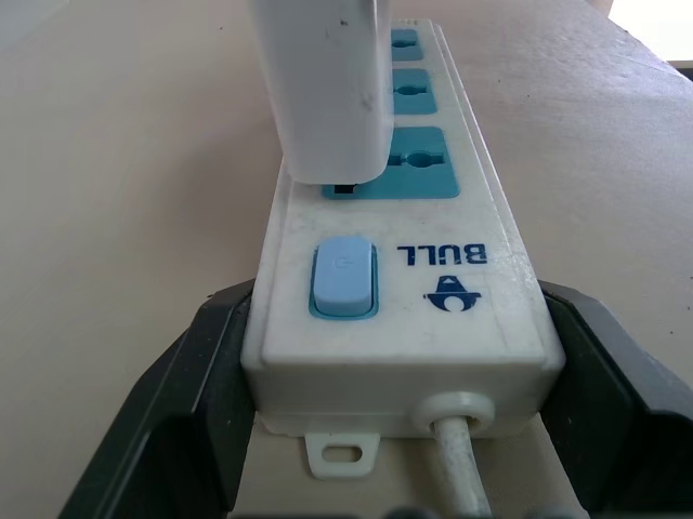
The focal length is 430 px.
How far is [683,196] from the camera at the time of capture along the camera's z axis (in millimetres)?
155

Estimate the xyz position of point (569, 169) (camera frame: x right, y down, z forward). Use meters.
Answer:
(0.089, -0.037, 0.168)

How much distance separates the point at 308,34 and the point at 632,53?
252 millimetres

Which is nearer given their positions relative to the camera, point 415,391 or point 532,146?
point 415,391

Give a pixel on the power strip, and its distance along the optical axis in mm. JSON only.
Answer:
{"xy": [401, 314], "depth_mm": 80}

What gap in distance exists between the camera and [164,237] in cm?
14.4

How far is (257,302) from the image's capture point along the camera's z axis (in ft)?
0.272

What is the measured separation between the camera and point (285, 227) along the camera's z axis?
97 mm

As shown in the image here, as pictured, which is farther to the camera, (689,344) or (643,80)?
(643,80)

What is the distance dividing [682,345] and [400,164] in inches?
3.53

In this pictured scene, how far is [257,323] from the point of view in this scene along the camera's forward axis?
0.261 feet

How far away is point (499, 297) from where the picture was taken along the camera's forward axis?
81 mm

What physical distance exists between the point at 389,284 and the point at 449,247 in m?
0.017

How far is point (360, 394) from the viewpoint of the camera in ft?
0.261

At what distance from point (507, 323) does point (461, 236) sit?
2.4 cm

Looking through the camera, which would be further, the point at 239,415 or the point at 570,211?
the point at 570,211

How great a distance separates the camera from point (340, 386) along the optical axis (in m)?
0.078

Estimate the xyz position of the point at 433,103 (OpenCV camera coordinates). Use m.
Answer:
(0.028, -0.051, 0.137)
